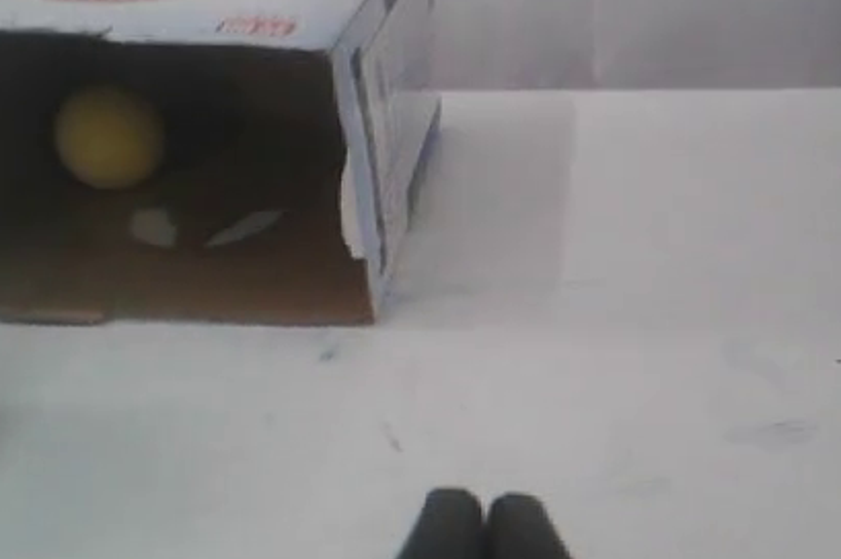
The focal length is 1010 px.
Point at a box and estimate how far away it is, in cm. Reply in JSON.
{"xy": [274, 29], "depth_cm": 40.8}
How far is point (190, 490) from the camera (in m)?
0.38
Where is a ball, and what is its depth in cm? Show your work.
Position in the image: (105, 128)
Opposite edges: (110, 87), (110, 190)
Apparent span = 190 - 87 = 103 px
Actual span ~ 5.8 cm
Distance from the camera = focal length * actual span / apparent span = 1010 * 5.8 / 103 = 56.9 cm
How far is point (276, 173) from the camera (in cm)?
59.5
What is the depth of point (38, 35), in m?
0.41
